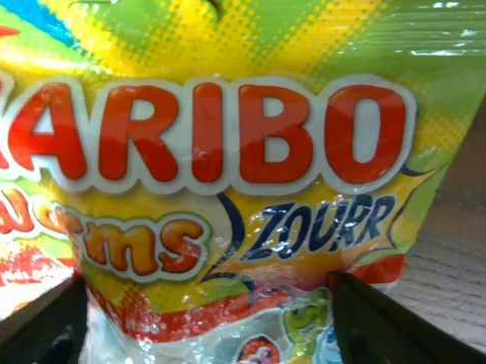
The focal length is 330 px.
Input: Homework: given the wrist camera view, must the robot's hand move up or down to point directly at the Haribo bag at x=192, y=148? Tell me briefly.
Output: Up, in the camera frame.
